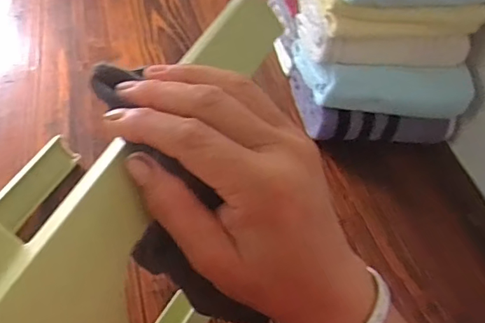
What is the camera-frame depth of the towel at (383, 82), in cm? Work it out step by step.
Edge pixels: (295, 69), (474, 95)
True span across the view ≈ 22.3 cm
Span in the image = √((474 − 295)² + (95 − 69)²) = 181 px
Focal length ≈ 500 px
Depth = focal length × true span / span in the image = 500 × 22.3 / 181 = 61.6 cm
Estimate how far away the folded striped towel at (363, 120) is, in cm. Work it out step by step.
Edge pixels: (288, 80), (455, 132)
True span across the view ≈ 23.0 cm
Span in the image = √((455 − 288)² + (132 − 80)²) = 175 px
Depth = focal length × true span / span in the image = 500 × 23.0 / 175 = 65.7 cm
